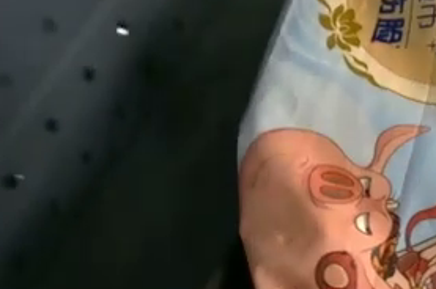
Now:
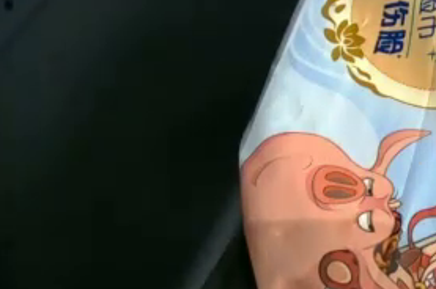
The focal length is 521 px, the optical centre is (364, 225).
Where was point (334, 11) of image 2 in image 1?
moved
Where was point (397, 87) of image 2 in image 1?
moved
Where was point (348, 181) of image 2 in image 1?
moved
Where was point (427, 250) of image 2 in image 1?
moved
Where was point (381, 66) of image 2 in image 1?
moved
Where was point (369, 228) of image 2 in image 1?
moved
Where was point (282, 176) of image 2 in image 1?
moved
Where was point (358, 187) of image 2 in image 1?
moved
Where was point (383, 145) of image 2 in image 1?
moved
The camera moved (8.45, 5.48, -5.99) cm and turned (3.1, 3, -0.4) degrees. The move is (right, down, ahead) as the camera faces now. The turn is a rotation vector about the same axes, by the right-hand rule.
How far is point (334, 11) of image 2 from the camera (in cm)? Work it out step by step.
In image 1: it moved, so can't triangulate
Estimated depth ≈ 13.1 cm
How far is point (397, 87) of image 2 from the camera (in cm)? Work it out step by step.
In image 1: it moved, so can't triangulate
Estimated depth ≈ 11.7 cm
